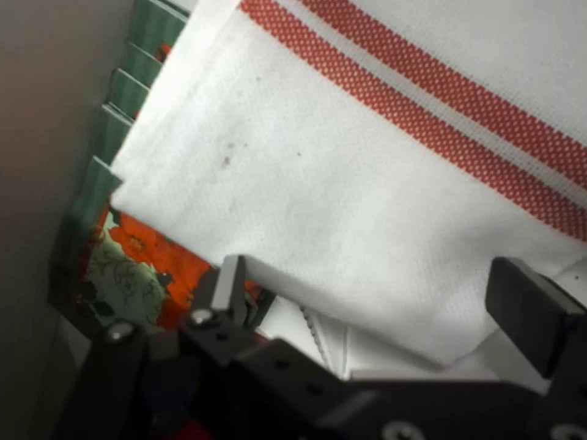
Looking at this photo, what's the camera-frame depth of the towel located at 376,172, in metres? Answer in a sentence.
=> From where the picture was taken, the towel located at 376,172 is about 0.154 metres away.
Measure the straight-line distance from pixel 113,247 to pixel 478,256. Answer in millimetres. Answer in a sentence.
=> The segment joining pixel 113,247 and pixel 478,256 has a length of 183 millimetres.
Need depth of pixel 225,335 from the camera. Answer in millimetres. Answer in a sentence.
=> Pixel 225,335 appears at a camera distance of 108 millimetres.
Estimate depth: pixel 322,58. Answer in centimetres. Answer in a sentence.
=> The distance between the lens and pixel 322,58 is 14.7 centimetres.
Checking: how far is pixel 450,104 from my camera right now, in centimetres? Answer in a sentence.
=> The camera sees pixel 450,104 at a depth of 14.5 centimetres.
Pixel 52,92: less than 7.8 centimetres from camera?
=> no
